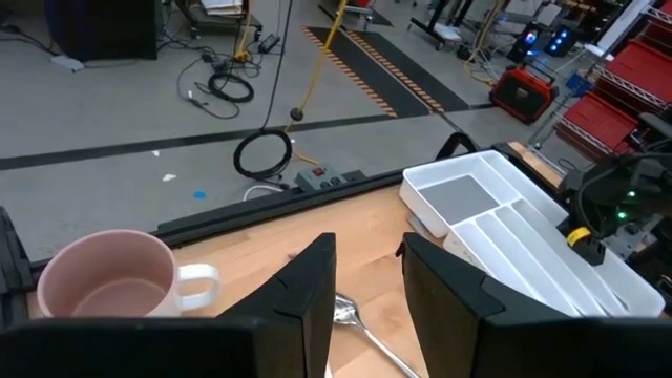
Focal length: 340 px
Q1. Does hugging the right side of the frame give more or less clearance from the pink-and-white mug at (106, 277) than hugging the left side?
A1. More

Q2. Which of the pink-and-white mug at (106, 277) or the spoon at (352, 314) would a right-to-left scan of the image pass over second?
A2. The pink-and-white mug

